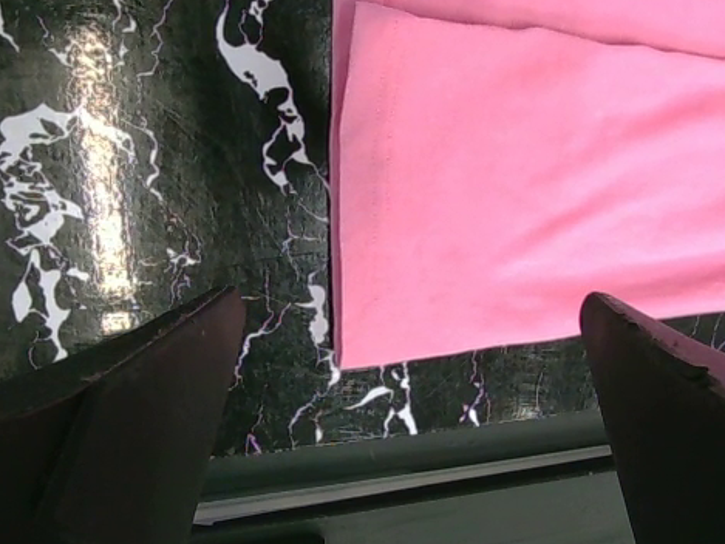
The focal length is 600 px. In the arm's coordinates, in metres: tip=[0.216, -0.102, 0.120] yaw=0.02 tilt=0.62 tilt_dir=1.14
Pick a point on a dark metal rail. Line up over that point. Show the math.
Dark metal rail: pixel (433, 472)
Going straight down, the gripper lands at: (337, 200)
Error right in the picture ~ 0.049 m
Error up in the picture ~ -0.156 m
Picture right, in the arm's axes = (cos(yaw), sin(yaw)) = (cos(0.02), sin(0.02)) = (1.000, 0.020)
Picture up, in the arm's axes = (-sin(yaw), cos(yaw)) = (-0.020, 1.000)
Move = error right * picture right + error up * picture up = 0.049 * (1.000, 0.020) + (-0.156) * (-0.020, 1.000) = (0.052, -0.155) m
Target = tip + move = (0.216, -0.102) + (0.052, -0.155) = (0.268, -0.257) m
Length of the move = sqrt(0.052**2 + (-0.155)**2) = 0.163 m
Lined up to begin with (within 0.02 m)? 0.163 >= 0.02, so no
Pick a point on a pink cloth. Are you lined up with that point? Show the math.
Pink cloth: pixel (619, 132)
Going straight down, the gripper lands at: (337, 200)
Error right in the picture ~ 0.130 m
Error up in the picture ~ 0.023 m
Picture right, in the arm's axes = (cos(yaw), sin(yaw)) = (cos(0.02), sin(0.02)) = (1.000, 0.020)
Picture up, in the arm's axes = (-sin(yaw), cos(yaw)) = (-0.020, 1.000)
Move = error right * picture right + error up * picture up = 0.130 * (1.000, 0.020) + 0.023 * (-0.020, 1.000) = (0.130, 0.026) m
Target = tip + move = (0.216, -0.102) + (0.130, 0.026) = (0.346, -0.076) m
Length of the move = sqrt(0.130**2 + 0.026**2) = 0.133 m
Lined up (within 0.02 m)? 0.133 >= 0.02, so no
